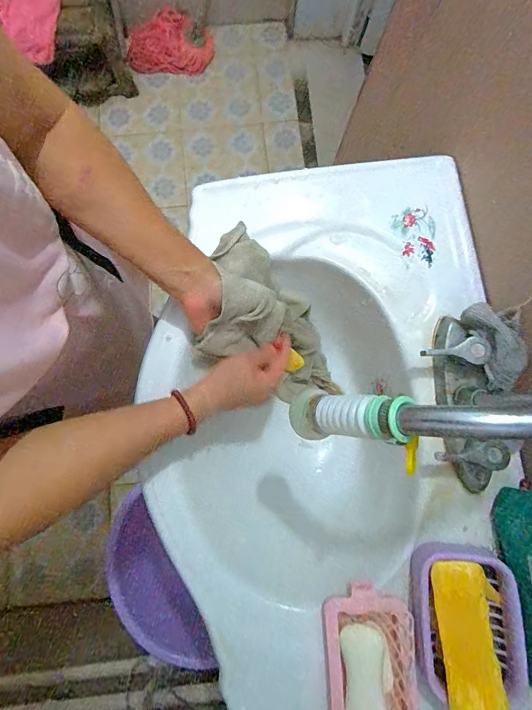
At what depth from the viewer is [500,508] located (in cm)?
39.6

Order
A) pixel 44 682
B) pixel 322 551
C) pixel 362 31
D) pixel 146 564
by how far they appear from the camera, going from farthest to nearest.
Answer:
pixel 362 31 → pixel 146 564 → pixel 44 682 → pixel 322 551

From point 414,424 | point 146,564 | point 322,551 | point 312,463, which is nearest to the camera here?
point 414,424

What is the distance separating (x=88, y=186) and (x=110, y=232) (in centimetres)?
4.4

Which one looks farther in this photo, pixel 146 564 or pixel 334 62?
pixel 334 62

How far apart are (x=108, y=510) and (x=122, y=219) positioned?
0.909 m

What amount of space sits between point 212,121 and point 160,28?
0.337 m

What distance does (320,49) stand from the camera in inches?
49.45

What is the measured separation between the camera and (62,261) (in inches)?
12.57

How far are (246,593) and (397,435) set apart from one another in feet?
0.999

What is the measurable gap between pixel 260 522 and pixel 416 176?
1.549 ft

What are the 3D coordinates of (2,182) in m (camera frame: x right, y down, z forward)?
(-0.168, -0.111, 0.223)

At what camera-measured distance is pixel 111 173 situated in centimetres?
32.0

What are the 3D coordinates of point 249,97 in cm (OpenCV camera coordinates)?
(-5.9, -96.0, 128.8)

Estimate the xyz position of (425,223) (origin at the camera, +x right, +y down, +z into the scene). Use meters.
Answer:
(0.193, -0.162, 0.445)

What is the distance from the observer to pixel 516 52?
3.253 feet

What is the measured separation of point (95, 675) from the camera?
75.9cm

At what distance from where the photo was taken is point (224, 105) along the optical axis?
1.287 m

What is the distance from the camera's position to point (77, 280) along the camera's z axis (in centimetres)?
38.9

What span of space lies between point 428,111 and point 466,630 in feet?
4.812

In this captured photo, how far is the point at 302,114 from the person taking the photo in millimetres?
1272

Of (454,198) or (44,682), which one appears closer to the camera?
(454,198)

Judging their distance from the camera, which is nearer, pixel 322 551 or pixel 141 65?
pixel 322 551
